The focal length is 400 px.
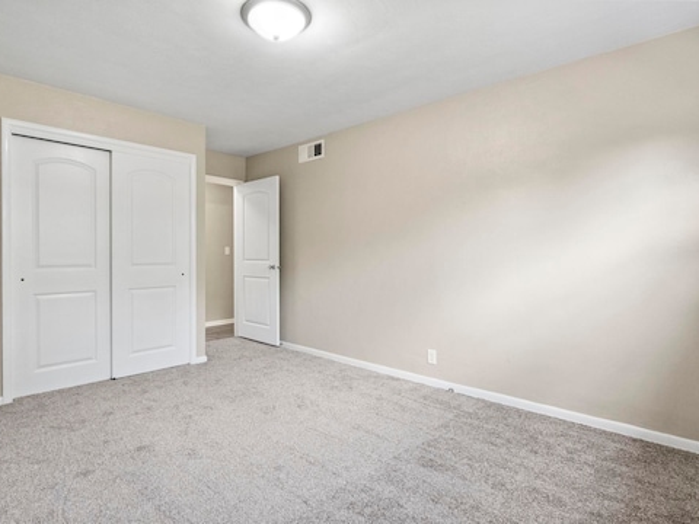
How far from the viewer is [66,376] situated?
3.24 metres

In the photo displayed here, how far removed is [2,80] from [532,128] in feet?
13.0

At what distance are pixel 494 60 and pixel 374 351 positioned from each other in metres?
2.66

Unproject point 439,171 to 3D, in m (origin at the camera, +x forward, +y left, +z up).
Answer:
(3.53, -0.76, 0.79)

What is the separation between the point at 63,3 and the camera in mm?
2050

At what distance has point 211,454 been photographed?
2244mm

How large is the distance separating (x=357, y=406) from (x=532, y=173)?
2.15 meters

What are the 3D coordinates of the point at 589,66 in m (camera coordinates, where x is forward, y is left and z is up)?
(2.80, -1.60, 1.31)

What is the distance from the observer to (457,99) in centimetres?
340

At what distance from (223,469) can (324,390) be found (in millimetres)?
1345

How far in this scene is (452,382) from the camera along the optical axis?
137 inches

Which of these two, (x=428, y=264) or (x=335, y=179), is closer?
(x=428, y=264)

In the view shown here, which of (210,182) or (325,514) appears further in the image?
(210,182)

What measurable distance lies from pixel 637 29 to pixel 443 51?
1.09m

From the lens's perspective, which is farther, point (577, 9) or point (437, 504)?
point (577, 9)

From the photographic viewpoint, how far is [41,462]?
210cm

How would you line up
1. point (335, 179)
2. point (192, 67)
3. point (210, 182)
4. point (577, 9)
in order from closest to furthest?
point (577, 9) < point (192, 67) < point (335, 179) < point (210, 182)

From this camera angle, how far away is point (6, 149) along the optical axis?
2886 mm

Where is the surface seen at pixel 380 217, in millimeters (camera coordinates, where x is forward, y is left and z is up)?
(3965, -296, 434)

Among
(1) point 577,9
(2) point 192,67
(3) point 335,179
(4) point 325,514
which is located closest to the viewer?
(4) point 325,514

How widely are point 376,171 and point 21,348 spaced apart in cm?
337

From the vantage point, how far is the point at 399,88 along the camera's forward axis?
321cm

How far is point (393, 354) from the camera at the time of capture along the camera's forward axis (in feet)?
12.6
